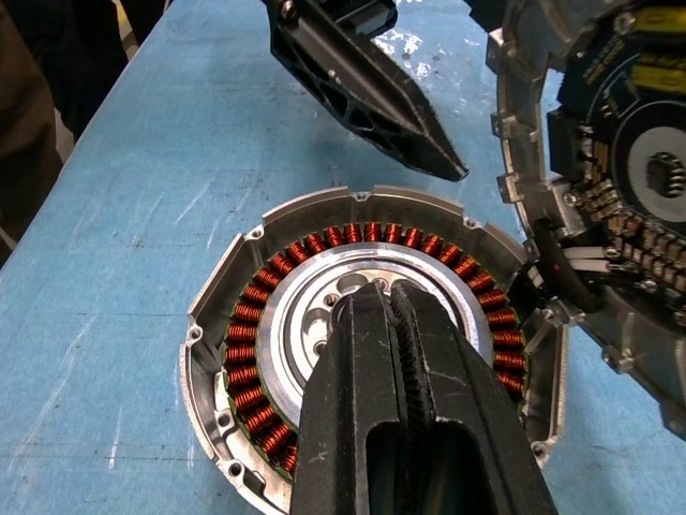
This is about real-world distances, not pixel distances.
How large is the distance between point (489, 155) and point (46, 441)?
20.8cm

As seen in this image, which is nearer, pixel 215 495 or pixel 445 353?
pixel 445 353

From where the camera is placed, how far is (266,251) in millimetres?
131

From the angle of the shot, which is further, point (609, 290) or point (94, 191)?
point (94, 191)

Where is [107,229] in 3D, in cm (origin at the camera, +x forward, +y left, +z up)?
(17.8, 10.0, 1.3)

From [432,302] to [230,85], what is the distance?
20.7 centimetres

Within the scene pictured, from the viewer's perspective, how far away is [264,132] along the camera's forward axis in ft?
0.71

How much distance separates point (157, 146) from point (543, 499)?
0.707 ft

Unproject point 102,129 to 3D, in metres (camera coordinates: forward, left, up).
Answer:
(0.219, 0.126, 0.069)

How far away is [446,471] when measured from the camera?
60 mm

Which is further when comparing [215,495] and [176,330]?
[176,330]

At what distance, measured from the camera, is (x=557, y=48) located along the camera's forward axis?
0.09 metres

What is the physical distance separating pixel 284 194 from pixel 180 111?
0.09m

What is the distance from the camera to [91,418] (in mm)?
133

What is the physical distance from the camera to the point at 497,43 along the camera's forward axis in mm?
99

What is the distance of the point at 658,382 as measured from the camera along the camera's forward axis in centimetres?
8.3

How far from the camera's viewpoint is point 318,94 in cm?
15.5

